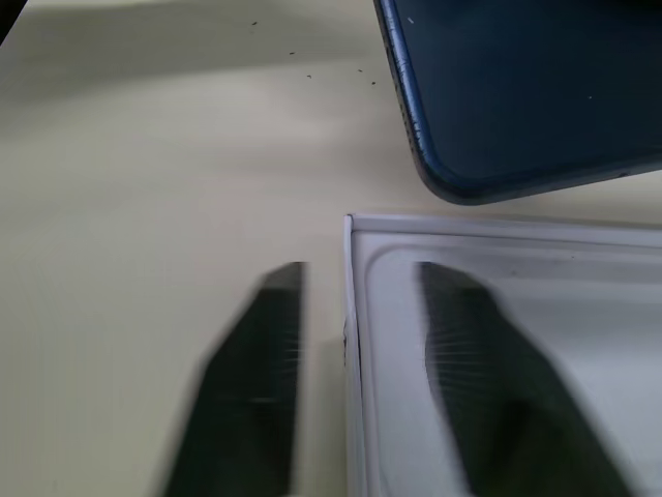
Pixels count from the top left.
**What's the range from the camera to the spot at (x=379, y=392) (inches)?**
4.1in.

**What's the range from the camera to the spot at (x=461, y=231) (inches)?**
5.4in.

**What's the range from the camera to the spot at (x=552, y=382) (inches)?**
2.6in.

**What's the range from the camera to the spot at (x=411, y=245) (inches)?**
5.2in.

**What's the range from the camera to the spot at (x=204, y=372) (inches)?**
2.8in.

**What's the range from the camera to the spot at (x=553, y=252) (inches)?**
5.5in.

